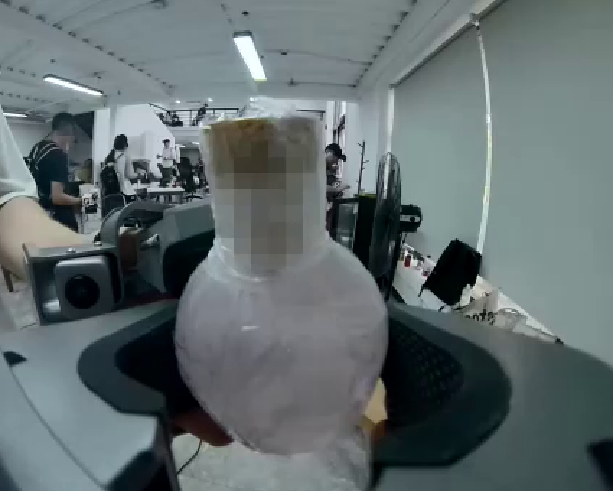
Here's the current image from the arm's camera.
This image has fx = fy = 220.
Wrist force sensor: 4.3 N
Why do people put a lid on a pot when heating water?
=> A lid keeps the heat and steam in, so the water boils faster.
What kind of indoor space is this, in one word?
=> Workshop
From where the camera sits, does point (192, 94) lie nearer than point (385, 207)? Yes or no?
=> no
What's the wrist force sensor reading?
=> The wrist force sensor reads 4.3 N.
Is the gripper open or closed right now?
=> It looks at least partly open, with the jaws apart on either side of the round item.
What's the camera-distance offset of point (149, 44) beyond point (382, 266) (m)? Digits only.
=> 0.24
how far between point (134, 57) and the container at pixel (280, 341)
Answer in m. Digits only.
=> 4.19
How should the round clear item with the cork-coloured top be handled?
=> Hold it gently around the rounded body and keep it upright, since it may be fragile.
